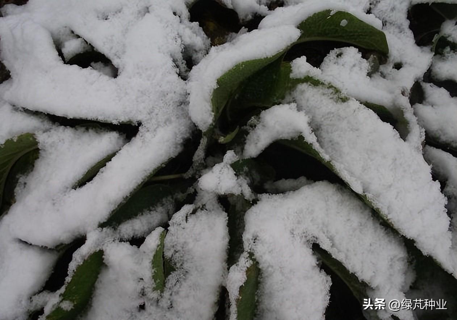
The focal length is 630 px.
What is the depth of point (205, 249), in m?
0.569
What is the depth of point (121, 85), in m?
0.607
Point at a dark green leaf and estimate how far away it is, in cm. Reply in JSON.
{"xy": [343, 30], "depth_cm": 61.4}
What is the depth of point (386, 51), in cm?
64.6
